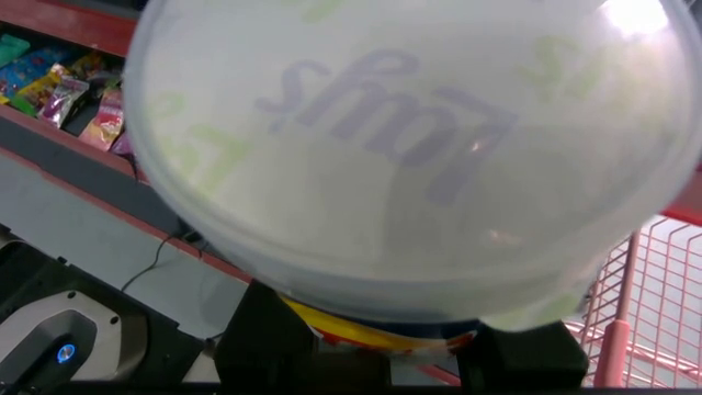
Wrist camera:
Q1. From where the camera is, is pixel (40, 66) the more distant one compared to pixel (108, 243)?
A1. No.

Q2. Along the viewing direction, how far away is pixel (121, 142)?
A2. 0.87 m.

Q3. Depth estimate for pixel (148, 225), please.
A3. 1.23 m.

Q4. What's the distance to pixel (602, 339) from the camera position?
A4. 0.36 m.

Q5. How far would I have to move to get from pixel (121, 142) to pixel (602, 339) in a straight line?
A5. 0.99 m.

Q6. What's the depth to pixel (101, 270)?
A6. 1.22 m.

